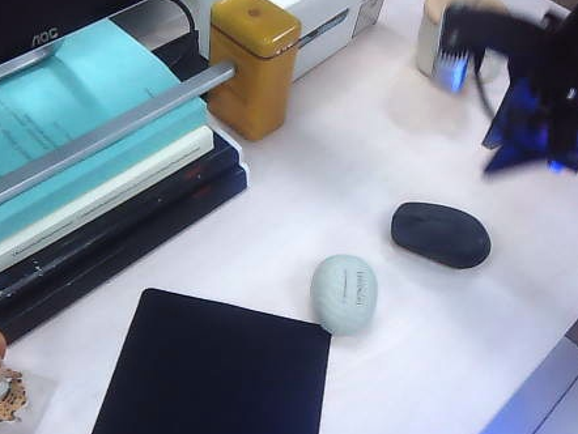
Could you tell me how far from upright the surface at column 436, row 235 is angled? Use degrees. 75
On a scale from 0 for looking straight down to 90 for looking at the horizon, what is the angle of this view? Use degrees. 39
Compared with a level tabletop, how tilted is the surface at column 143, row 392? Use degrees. 1
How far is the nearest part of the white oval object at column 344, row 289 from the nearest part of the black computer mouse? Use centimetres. 7.3
